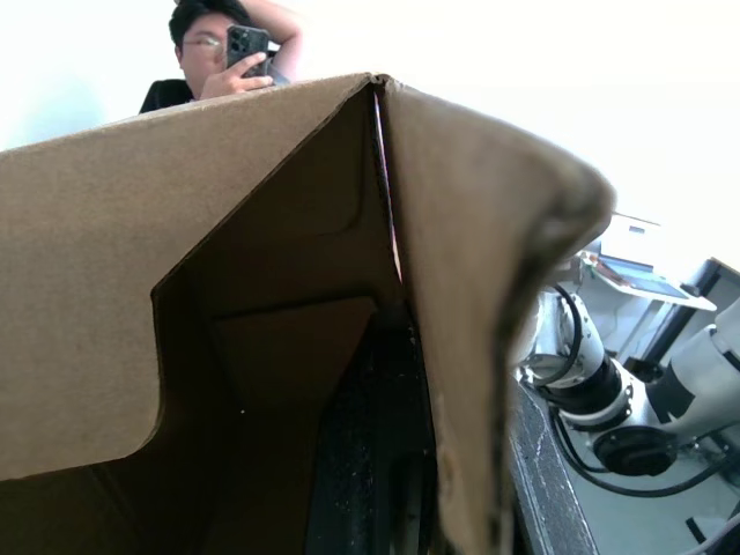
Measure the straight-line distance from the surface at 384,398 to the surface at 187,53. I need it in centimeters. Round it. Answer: In the real scene, the surface at 384,398 and the surface at 187,53 are separated by 102 cm, point to point.
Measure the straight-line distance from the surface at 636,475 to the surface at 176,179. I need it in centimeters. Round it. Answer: In the real scene, the surface at 636,475 and the surface at 176,179 are separated by 42 cm, point to point.
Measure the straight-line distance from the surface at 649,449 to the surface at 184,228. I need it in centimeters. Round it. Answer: In the real scene, the surface at 649,449 and the surface at 184,228 are separated by 40 cm, point to point.
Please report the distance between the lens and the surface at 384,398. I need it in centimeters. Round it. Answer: Measured from the camera, the surface at 384,398 is 6 cm away.
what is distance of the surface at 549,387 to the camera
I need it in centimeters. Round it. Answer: The camera sees the surface at 549,387 at a depth of 36 cm.
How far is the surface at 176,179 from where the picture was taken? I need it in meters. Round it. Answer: Looking through the camera, the surface at 176,179 is about 0.06 m away.
